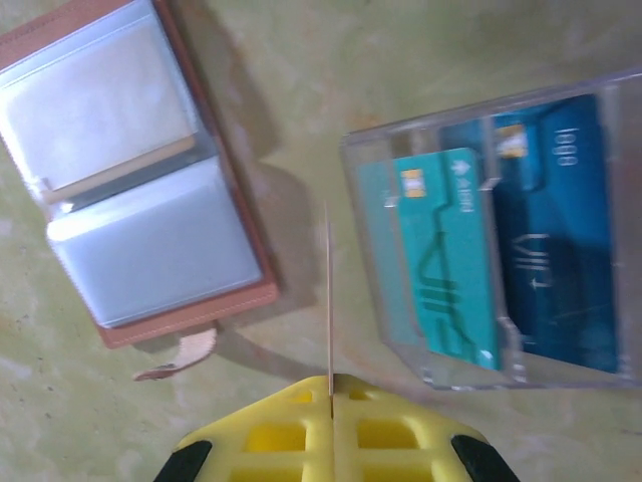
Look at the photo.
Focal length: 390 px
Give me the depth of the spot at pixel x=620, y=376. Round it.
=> 0.13 meters
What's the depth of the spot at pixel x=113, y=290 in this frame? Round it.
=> 0.20 meters
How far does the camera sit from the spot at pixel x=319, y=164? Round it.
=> 0.18 meters
